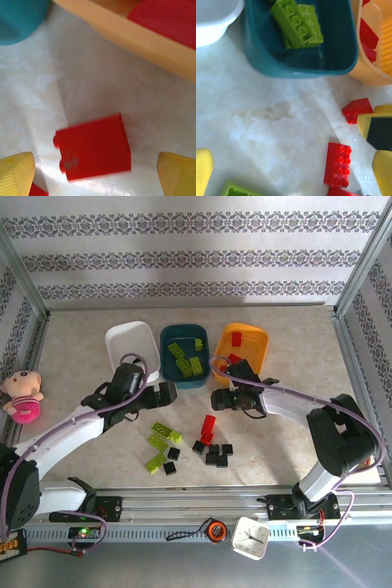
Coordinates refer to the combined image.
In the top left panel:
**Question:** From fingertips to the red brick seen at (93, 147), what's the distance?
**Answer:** 0.9 centimeters

